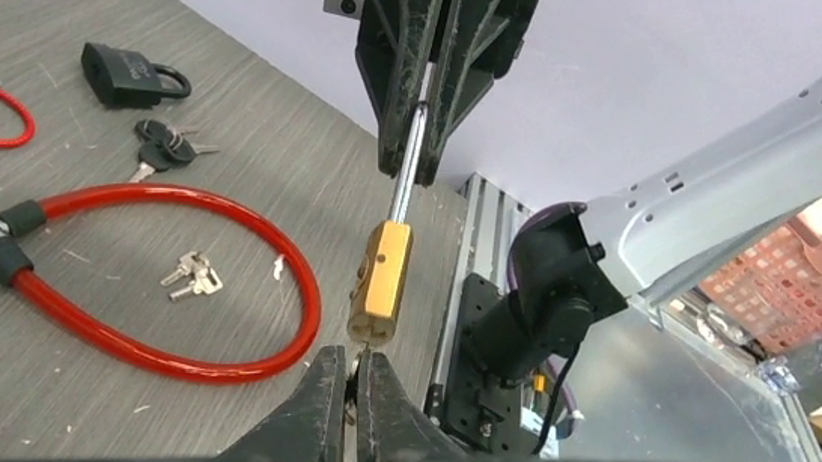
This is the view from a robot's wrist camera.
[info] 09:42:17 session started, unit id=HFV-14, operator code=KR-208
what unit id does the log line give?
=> HFV-14
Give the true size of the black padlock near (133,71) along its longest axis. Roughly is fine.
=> around 9 cm
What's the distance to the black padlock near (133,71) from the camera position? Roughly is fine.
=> around 48 cm
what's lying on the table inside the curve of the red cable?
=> a few small silver keys
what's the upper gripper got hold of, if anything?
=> it's holding a brass padlock by its long silver shackle.
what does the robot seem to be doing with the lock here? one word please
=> unlocking
